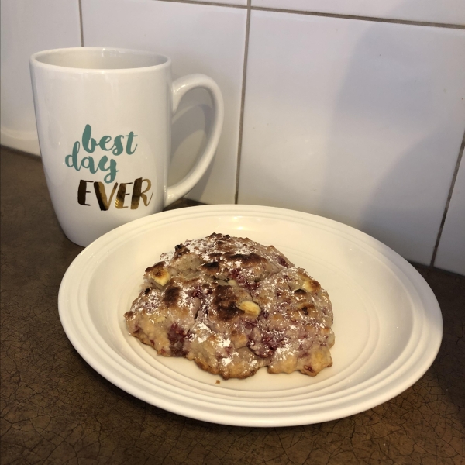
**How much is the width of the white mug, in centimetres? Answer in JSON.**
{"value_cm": 11.4}

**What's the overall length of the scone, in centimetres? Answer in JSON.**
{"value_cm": 10.5}

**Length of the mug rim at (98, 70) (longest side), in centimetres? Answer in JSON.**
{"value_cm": 8.6}

